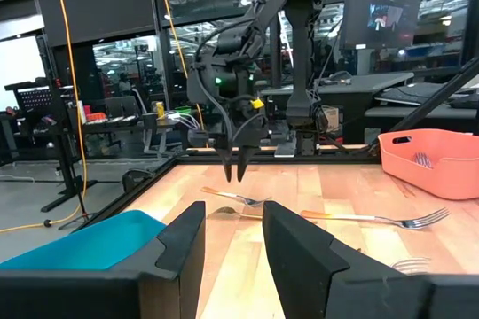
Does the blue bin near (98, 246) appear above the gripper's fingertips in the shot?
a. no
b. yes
a
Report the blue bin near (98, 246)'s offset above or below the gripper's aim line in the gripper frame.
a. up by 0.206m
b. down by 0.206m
b
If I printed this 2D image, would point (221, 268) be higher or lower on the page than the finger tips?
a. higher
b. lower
b
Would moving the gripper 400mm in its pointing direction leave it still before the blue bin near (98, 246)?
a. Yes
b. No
b
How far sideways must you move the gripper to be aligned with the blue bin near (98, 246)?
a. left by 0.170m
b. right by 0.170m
a
